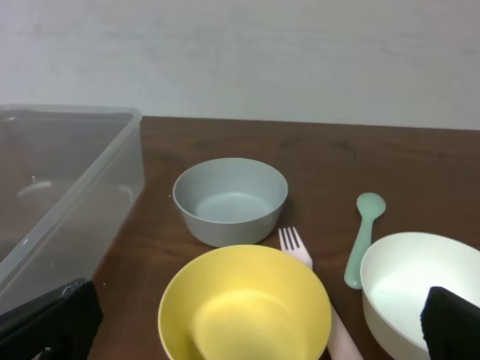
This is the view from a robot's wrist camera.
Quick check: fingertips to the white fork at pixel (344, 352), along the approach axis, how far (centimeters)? around 10.4 centimetres
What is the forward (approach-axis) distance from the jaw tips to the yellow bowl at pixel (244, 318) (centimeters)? around 13.2 centimetres
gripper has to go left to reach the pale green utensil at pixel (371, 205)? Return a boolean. false
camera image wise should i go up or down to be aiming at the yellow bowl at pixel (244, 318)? down
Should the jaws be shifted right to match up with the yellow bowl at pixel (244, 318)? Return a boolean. false
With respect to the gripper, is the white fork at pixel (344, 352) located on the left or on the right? right
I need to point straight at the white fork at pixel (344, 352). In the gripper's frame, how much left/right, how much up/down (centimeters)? right 6.4 centimetres, down 14.2 centimetres
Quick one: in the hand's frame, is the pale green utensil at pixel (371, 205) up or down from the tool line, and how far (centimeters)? down 10.8 centimetres
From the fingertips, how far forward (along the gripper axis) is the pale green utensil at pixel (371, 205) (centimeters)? around 27.1 centimetres
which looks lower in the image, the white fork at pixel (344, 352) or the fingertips the white fork at pixel (344, 352)
